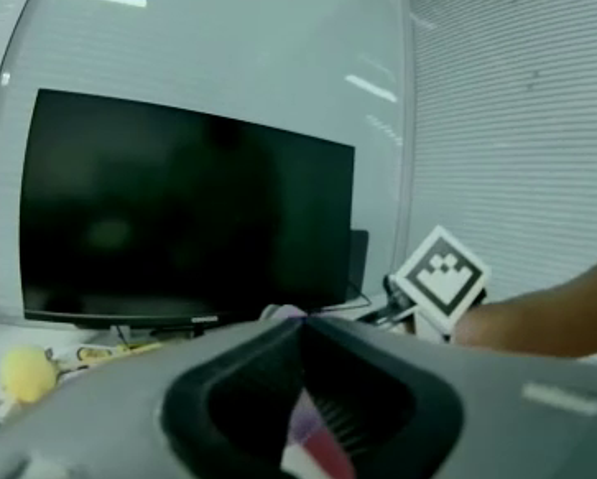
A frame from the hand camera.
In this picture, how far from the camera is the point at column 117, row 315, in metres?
~0.370 metres
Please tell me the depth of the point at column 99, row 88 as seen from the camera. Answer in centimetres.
~39.5 centimetres
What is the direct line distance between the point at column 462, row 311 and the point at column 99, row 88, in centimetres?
~73.9 centimetres
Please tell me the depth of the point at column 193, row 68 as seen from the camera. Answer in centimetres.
~49.6 centimetres
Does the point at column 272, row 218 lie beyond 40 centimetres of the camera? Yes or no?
yes
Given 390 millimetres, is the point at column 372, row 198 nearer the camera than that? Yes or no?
no
